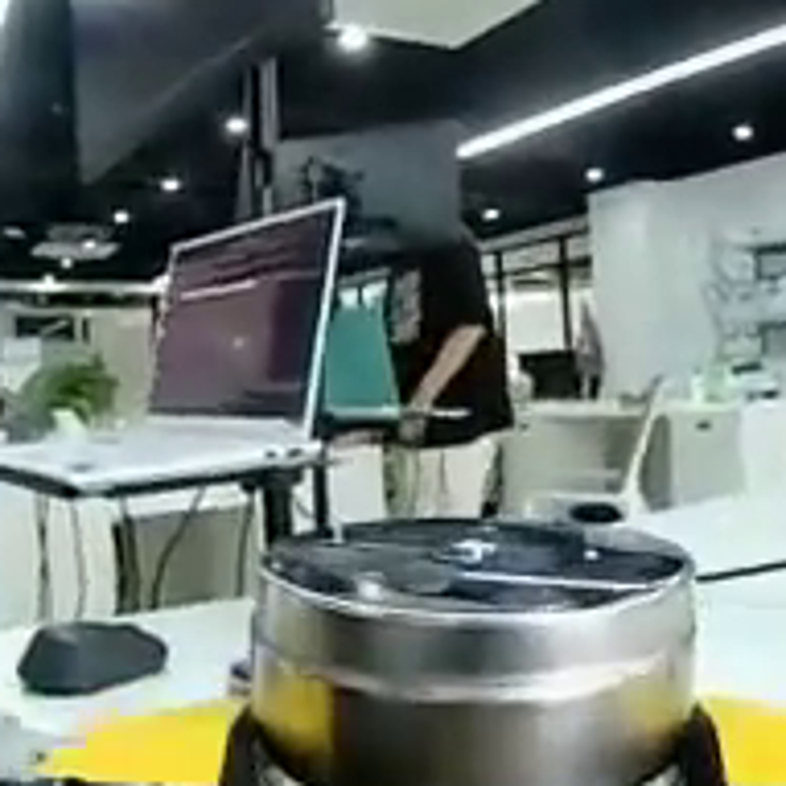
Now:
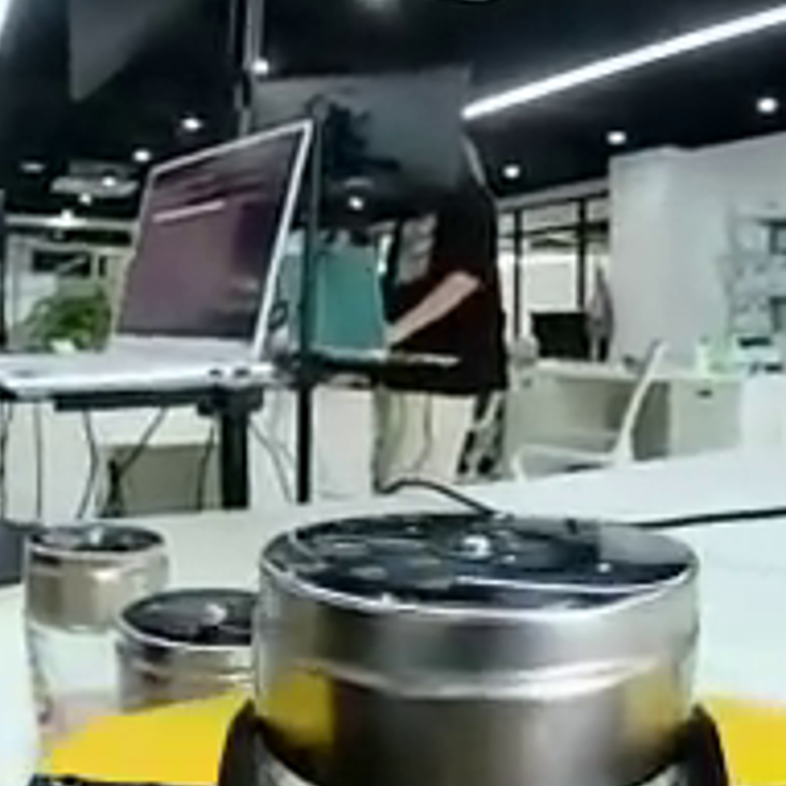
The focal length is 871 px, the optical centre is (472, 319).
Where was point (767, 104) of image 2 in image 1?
[743, 133]
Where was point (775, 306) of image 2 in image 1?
[764, 332]
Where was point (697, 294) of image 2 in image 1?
[685, 324]
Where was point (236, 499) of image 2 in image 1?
hidden
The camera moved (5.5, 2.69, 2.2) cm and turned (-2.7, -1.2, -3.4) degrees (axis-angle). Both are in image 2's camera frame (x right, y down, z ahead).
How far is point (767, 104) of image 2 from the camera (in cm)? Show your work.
Match in image 1: (743, 133)
Lens distortion: too large to triangulate
Depth by eye ~ 548.4 cm
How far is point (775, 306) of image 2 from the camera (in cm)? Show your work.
Match in image 1: (764, 332)
Lens distortion: too large to triangulate
Depth by eye ~ 545.6 cm
